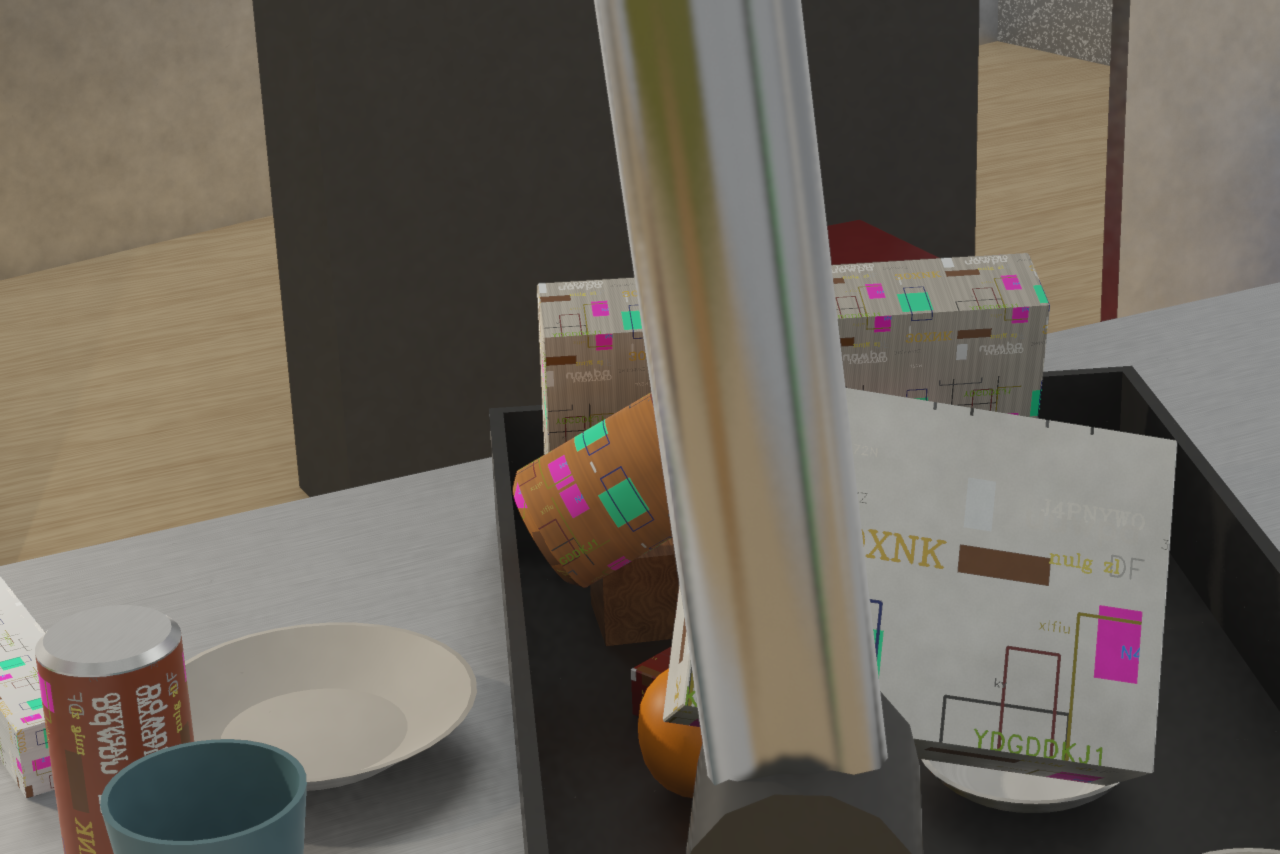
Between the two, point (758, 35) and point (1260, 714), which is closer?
point (758, 35)

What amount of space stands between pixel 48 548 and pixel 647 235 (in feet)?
7.80

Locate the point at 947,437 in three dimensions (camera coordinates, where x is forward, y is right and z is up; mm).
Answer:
(1106, 140, -5)

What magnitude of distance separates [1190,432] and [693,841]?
915 millimetres

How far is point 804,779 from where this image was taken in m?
0.75

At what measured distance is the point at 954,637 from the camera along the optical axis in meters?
1.08

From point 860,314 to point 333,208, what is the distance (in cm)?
152.1

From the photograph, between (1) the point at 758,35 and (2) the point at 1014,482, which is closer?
(1) the point at 758,35

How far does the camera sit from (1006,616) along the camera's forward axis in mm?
1090

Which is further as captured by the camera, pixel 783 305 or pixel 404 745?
pixel 404 745

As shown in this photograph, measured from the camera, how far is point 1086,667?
42.89 inches

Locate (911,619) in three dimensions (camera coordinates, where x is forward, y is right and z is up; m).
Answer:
(1.084, 0.121, -0.086)

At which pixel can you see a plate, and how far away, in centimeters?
(332,695), 129.3 centimeters

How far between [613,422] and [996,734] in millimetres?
297

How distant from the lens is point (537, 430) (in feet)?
4.84

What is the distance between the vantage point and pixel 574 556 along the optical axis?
126.6 cm

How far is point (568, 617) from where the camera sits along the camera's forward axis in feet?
4.50

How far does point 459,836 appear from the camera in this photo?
1.17m
